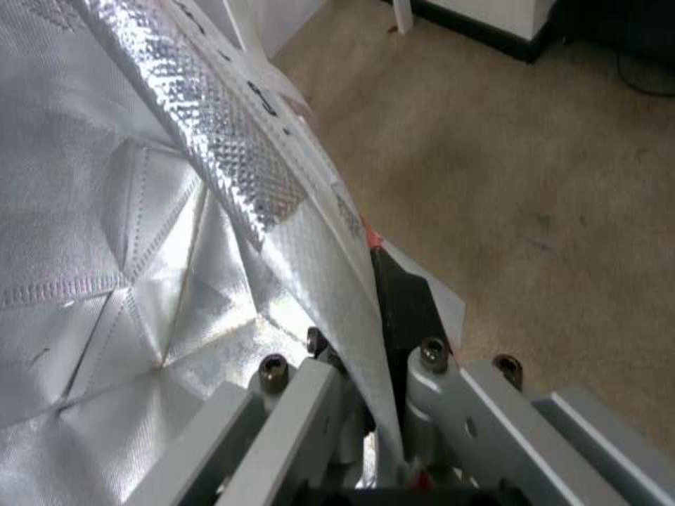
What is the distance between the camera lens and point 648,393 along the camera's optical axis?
1.900ft

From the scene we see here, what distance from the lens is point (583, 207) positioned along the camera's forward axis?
748mm

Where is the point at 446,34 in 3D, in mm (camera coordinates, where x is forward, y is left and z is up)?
(1112, -360, 548)

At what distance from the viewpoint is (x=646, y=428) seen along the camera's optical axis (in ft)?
1.84

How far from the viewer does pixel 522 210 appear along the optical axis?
791 millimetres

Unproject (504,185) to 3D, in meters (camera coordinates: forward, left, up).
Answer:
(0.831, -0.410, 0.129)

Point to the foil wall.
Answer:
(233,184)

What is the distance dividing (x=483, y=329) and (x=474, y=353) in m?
0.05

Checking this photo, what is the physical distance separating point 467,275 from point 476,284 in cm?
2.4

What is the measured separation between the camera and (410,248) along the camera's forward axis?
0.84 m

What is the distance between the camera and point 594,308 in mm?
658

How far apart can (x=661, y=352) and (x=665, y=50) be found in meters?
0.53

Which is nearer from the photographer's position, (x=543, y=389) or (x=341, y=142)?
(x=543, y=389)

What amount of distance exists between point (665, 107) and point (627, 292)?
0.39 metres

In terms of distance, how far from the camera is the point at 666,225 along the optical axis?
680 mm

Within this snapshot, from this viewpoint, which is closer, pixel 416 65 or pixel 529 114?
pixel 529 114

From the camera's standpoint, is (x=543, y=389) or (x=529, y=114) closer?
(x=543, y=389)

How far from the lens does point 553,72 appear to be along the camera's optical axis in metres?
0.92
